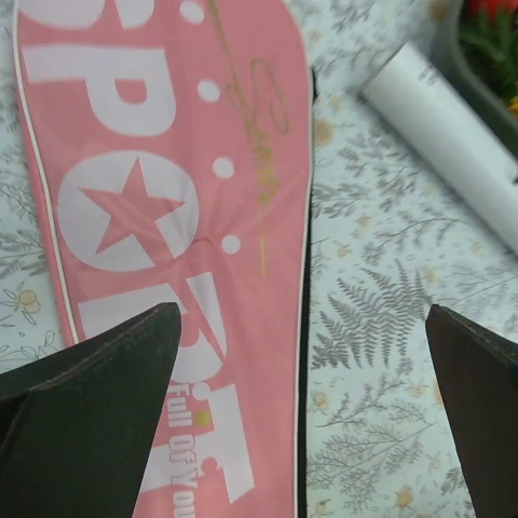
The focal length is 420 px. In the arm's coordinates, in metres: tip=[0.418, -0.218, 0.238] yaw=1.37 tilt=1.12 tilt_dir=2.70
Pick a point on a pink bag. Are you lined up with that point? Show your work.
Pink bag: pixel (166, 108)
Where the gripper would land if lowered straight down: (194, 328)
Error right in the image ≈ -0.032 m
Error up in the image ≈ 0.185 m
Image right, in the arm's axes = (cos(yaw), sin(yaw)) = (cos(1.37), sin(1.37)) = (0.199, 0.980)
Image up, in the arm's axes = (-sin(yaw), cos(yaw)) = (-0.980, 0.199)
Move = error right × image right + error up × image up = -0.032 × (0.199, 0.980) + 0.185 × (-0.980, 0.199) = (-0.188, 0.005) m
Goal = tip + move = (0.418, -0.218) + (-0.188, 0.005) = (0.230, -0.213) m
Length of the move = √((-0.188)² + 0.005²) = 0.188 m
Lined up (within 0.02 m)? 0.188 ≥ 0.02, so no
